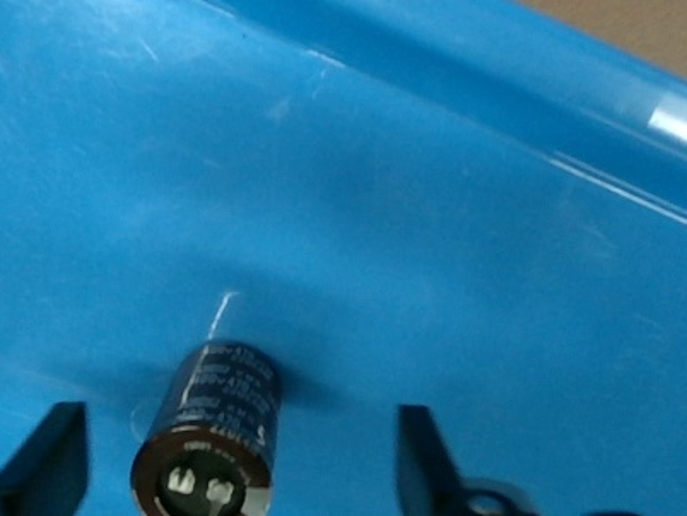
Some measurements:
Should the end effector go left or right so it's aligned with the blue tray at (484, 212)? Right
How far away does the blue tray sit from the point where this was shot? Approximately 16.6 centimetres
Fingertips to the capacitor: how far? Approximately 2.8 centimetres
What's the tool-frame vertical offset between the gripper's line and the blue tray? Up by 6.0 centimetres
